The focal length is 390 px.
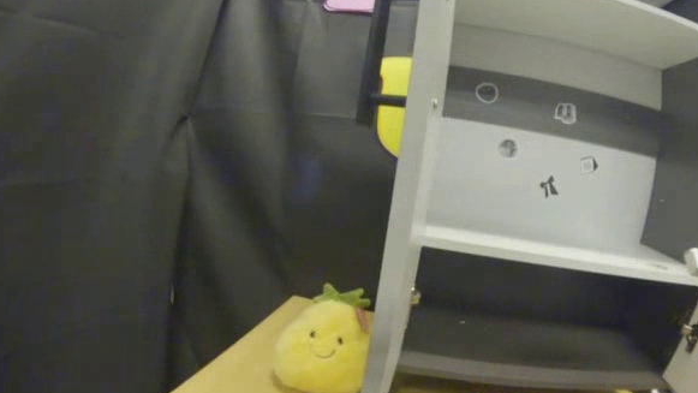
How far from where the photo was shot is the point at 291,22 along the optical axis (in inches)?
35.78

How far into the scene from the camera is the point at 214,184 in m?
0.96

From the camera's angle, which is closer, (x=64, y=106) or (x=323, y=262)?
(x=64, y=106)

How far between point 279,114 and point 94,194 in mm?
489

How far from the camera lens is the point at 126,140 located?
764 millimetres

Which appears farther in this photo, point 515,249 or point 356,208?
point 356,208

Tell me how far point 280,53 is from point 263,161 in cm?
32.1

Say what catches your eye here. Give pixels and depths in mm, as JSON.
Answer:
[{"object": "yellow plush pineapple", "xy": [321, 349], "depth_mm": 572}]

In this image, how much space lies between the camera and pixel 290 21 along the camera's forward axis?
909mm

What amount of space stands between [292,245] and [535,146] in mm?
619

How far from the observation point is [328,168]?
90.4 cm

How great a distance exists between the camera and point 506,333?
1.932 ft

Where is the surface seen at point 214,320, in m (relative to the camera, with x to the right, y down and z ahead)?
(-0.389, 0.393, 0.995)

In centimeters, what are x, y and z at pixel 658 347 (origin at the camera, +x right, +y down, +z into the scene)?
(53.2, 28.6, 44.8)

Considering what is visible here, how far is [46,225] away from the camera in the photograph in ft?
1.97

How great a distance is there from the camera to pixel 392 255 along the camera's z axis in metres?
0.24

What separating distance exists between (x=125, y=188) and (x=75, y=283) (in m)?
0.27

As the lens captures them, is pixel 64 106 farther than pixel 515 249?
Yes
